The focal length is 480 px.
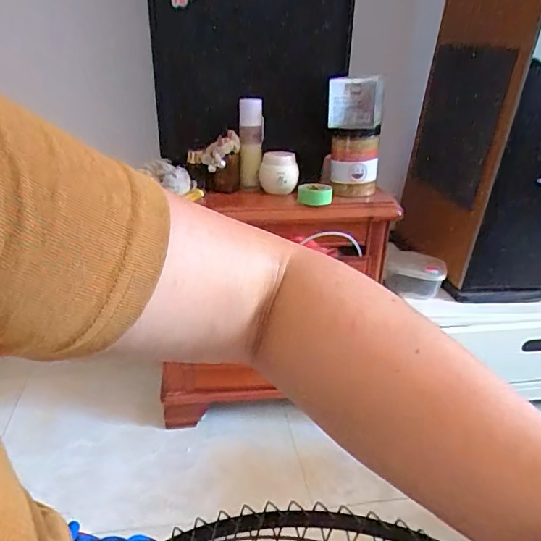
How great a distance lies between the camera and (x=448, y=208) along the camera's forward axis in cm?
121.2

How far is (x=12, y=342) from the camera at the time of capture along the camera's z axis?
0.190 metres

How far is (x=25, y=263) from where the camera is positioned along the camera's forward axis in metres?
0.172

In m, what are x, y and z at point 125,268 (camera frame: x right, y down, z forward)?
(-0.061, -0.001, 0.197)

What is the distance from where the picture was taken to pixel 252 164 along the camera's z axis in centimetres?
90.7

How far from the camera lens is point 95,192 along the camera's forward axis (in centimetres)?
19.3

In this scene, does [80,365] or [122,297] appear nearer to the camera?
[122,297]

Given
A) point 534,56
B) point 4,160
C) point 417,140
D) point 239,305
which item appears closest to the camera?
point 4,160

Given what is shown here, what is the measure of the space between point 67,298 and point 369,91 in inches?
27.13

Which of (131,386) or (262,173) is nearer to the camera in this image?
(262,173)

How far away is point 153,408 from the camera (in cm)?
105.7

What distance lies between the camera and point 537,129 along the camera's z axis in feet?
2.989

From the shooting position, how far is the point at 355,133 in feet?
2.721

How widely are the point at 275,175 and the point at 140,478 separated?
2.133ft

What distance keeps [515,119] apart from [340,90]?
349 millimetres

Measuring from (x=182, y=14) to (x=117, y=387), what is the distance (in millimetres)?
775

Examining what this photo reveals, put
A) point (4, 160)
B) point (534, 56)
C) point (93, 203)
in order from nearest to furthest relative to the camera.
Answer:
point (4, 160) < point (93, 203) < point (534, 56)

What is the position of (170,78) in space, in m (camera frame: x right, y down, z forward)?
(-0.208, -0.397, 0.982)

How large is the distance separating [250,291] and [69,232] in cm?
9.8

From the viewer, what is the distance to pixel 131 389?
1.054 metres

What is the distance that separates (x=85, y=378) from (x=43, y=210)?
3.270ft

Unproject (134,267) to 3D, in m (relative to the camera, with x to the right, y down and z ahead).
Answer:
(-0.058, -0.001, 0.199)

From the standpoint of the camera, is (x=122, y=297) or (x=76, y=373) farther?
(x=76, y=373)
